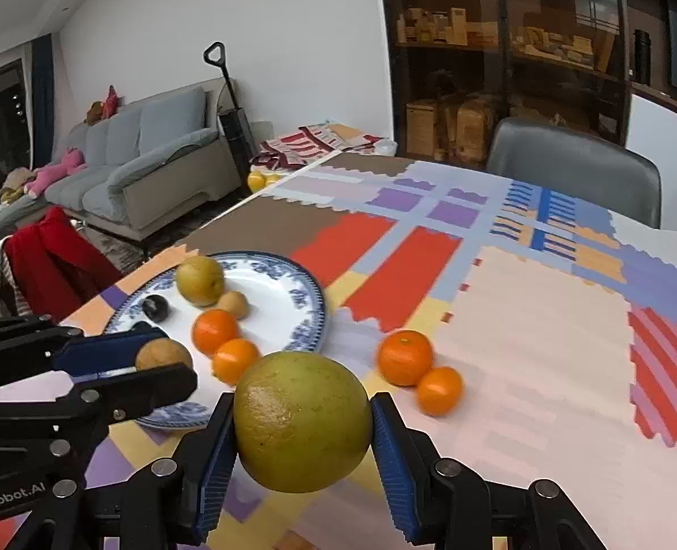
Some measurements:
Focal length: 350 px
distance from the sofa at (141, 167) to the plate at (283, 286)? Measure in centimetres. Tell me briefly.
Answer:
~164.3 cm
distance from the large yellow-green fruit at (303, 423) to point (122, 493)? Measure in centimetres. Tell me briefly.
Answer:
~5.3 cm
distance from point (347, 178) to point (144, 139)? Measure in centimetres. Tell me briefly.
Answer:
~235.3 cm
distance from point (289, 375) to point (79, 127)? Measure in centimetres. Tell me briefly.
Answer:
~435.4 cm
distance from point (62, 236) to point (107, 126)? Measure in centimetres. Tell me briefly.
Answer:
~299.3 cm
